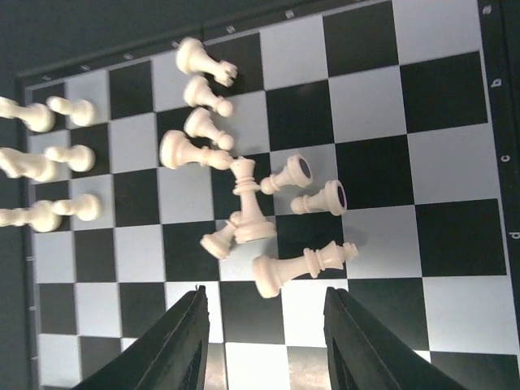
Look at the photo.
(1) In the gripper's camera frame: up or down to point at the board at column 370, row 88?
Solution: up
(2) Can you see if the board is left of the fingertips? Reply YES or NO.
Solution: NO.
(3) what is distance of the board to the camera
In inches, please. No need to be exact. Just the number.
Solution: 6
